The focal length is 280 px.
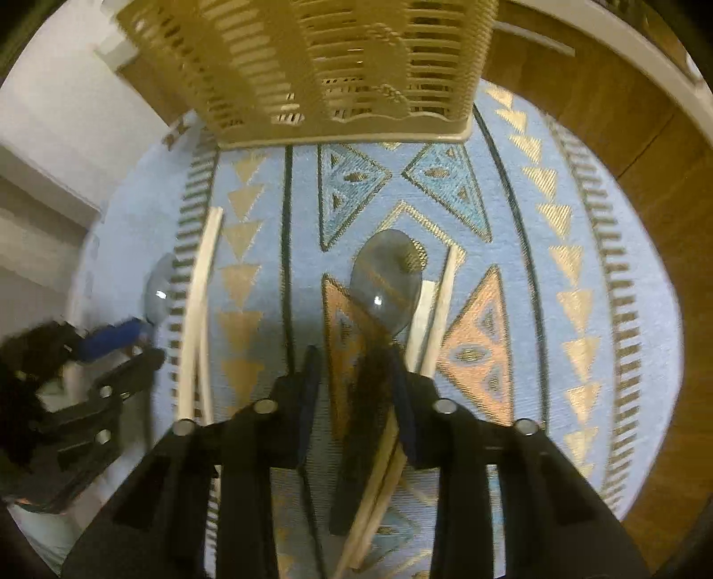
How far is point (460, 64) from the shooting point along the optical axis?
0.091 meters

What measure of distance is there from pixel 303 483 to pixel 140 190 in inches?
10.86

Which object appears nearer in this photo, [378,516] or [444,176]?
[378,516]

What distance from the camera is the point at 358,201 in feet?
0.484

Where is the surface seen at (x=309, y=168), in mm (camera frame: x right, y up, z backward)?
(-29, 76, -157)

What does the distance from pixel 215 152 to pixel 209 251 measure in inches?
3.52

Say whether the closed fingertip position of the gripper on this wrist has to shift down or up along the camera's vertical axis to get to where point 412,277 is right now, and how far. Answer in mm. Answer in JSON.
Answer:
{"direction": "up", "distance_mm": 43}

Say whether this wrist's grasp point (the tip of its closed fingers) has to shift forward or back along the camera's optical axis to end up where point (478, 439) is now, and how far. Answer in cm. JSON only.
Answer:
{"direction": "back", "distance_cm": 7.0}

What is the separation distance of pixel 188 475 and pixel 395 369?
0.272ft

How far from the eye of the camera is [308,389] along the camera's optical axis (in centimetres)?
9.1

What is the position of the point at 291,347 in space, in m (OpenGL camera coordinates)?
(-0.033, -0.029, -0.137)

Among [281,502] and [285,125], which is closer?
[281,502]

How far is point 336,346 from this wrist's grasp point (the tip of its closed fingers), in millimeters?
15

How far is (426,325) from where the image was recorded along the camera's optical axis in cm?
13.0

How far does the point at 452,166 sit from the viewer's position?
144mm

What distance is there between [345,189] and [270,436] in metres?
0.131

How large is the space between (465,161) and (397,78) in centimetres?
6.5

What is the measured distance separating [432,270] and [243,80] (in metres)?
0.147

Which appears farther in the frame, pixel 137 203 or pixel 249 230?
pixel 137 203

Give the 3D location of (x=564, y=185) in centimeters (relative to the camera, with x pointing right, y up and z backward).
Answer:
(13.6, 6.8, -13.1)

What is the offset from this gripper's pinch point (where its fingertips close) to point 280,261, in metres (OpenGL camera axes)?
(-0.043, 0.053, -0.019)

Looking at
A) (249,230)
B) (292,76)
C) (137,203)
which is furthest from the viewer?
(137,203)

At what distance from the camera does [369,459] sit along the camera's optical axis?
12.0cm

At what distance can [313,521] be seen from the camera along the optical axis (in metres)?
0.116

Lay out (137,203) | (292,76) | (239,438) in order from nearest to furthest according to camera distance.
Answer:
(239,438), (292,76), (137,203)

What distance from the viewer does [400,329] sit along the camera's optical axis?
13.1 cm

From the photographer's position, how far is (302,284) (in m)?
0.143
